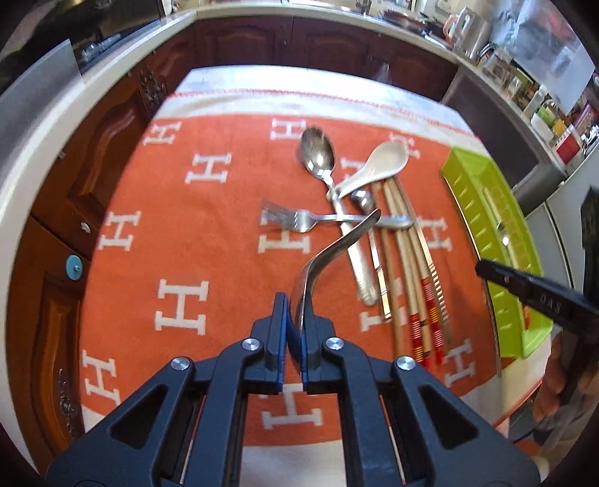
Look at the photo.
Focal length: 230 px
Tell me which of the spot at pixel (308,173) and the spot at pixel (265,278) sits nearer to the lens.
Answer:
spot at pixel (265,278)
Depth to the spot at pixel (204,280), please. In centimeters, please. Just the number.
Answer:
18.3
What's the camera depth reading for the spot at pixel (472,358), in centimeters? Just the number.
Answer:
17.9
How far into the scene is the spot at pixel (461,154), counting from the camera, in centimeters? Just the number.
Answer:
26.8
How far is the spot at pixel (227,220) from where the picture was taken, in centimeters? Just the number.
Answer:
21.0
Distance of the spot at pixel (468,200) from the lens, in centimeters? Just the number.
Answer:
24.3
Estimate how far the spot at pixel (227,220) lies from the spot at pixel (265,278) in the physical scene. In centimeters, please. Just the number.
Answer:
6.7
